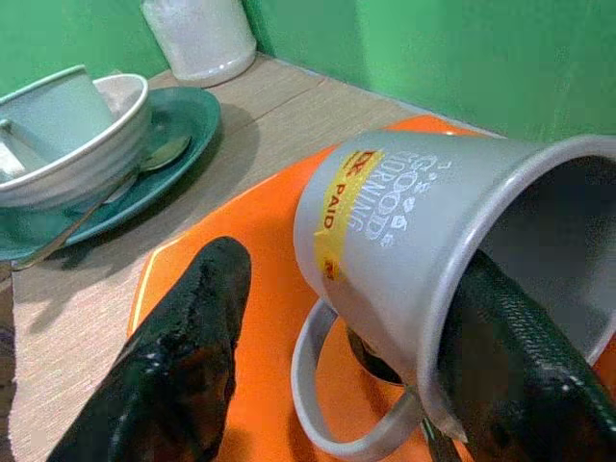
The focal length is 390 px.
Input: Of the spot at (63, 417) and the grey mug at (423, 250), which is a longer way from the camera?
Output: the spot at (63, 417)
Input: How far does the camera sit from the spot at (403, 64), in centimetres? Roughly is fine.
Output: 28 centimetres
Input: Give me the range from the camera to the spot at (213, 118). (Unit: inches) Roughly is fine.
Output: 14 inches
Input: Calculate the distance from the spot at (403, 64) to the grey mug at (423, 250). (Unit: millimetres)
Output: 241 millimetres
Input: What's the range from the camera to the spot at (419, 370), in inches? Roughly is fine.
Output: 3 inches
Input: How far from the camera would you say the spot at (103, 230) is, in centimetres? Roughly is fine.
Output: 28 centimetres
